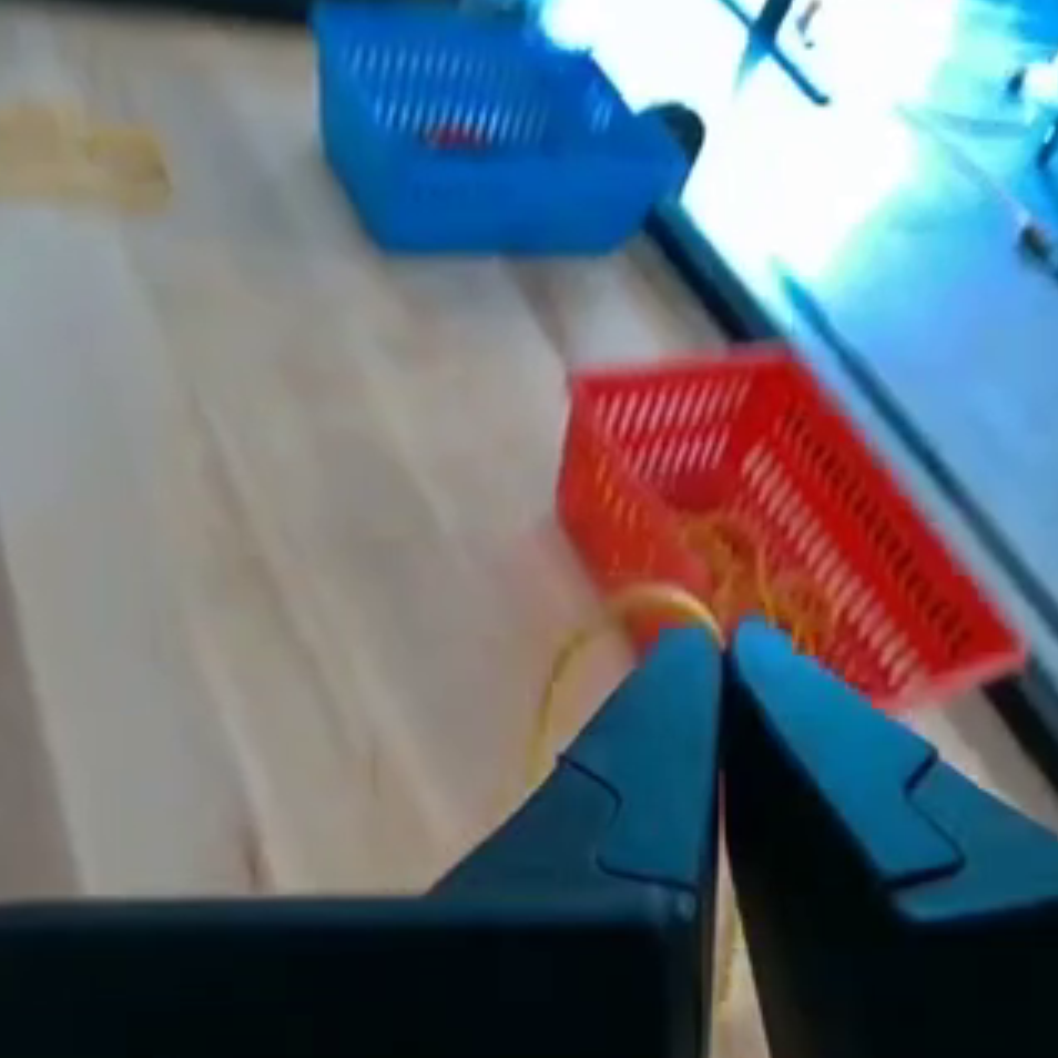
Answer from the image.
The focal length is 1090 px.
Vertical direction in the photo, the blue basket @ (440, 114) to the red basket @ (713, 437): down.
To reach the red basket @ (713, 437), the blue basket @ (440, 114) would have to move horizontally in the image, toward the right.
